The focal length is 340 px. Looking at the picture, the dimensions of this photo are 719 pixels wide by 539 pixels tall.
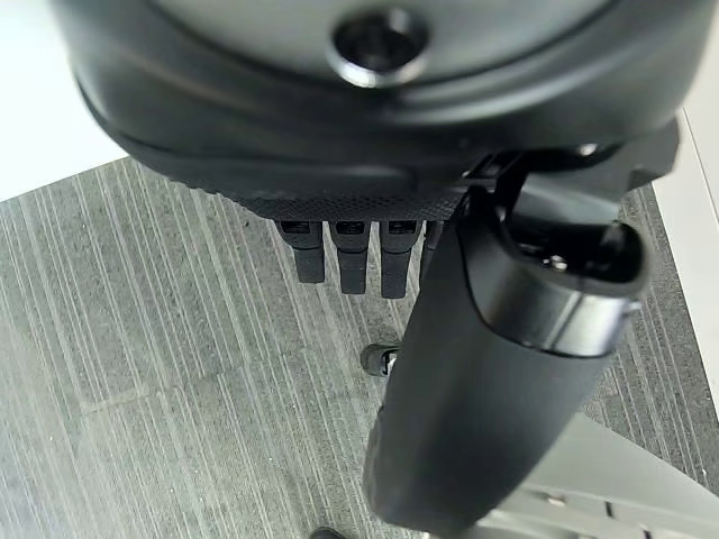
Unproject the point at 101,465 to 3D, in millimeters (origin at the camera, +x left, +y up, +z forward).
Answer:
(380, -252, 470)

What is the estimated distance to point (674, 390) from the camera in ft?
1.747

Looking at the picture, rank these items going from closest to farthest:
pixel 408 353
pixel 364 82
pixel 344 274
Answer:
1. pixel 364 82
2. pixel 408 353
3. pixel 344 274

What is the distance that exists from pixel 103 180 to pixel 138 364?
25.7 cm

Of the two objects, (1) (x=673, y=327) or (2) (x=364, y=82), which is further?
(1) (x=673, y=327)

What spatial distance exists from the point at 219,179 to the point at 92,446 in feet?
1.955

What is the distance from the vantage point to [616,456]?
0.104 metres

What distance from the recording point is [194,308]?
47.6 cm

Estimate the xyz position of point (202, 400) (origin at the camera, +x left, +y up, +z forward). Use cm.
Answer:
(24.3, -16.4, 47.9)

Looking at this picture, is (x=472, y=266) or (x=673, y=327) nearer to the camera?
(x=472, y=266)

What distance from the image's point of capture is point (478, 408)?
0.215 feet

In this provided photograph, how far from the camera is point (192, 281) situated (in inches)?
18.72

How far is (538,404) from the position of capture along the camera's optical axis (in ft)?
0.201

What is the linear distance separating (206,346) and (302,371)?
0.138 m

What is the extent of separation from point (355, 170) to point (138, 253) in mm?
520

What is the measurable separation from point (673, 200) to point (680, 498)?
1.949 feet

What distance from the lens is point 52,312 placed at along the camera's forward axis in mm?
463

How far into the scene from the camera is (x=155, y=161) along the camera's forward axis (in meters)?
0.061

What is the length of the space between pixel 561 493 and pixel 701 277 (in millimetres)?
620

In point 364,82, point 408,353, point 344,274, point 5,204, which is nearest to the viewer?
point 364,82

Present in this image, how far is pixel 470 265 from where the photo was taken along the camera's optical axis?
2.40 inches

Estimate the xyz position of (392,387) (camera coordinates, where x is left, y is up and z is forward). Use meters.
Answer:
(-0.004, -0.027, 0.087)

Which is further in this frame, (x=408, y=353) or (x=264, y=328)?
(x=264, y=328)
